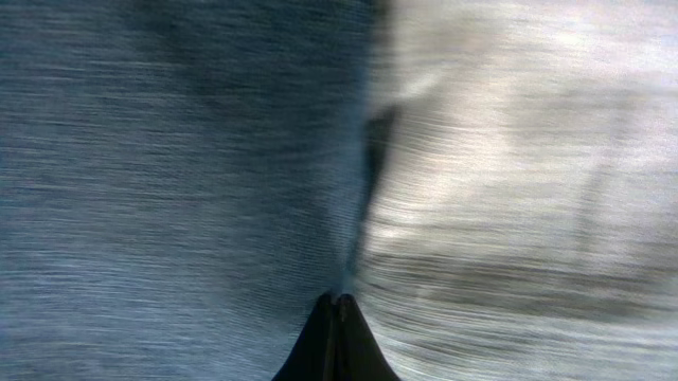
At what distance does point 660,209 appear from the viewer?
0.265ft

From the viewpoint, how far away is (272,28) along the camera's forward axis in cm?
7.6

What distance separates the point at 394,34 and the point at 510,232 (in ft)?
0.185

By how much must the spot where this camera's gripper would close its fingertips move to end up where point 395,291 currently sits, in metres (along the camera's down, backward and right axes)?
(-0.006, -0.001, 0.017)

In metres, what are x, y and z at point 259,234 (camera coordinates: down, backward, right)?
(0.011, -0.088, -0.020)

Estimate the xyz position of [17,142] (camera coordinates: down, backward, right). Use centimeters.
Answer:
(-1.2, -8.0, -7.5)

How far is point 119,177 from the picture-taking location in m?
0.083

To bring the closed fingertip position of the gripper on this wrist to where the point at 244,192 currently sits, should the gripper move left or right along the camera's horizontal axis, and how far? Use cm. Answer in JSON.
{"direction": "left", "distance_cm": 2.2}

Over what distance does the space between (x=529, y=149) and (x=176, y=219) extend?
0.087 meters

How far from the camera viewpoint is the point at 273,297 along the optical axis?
0.092 metres

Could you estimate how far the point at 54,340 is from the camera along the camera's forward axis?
90mm

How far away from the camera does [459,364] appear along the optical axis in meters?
0.097

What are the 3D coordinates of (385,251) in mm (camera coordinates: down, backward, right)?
(16, -94, 12)

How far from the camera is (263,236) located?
8.8cm

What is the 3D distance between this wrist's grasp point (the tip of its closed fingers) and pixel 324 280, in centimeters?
1.0

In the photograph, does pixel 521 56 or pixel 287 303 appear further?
pixel 287 303

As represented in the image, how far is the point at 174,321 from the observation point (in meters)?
0.090

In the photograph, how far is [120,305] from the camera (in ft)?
0.292

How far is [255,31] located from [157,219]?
0.167 ft

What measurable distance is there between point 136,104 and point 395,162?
0.207 ft

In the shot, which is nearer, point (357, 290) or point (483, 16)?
point (483, 16)

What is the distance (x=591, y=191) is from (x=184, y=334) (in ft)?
0.358

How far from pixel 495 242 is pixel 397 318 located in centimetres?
3.4

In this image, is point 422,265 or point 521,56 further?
point 422,265
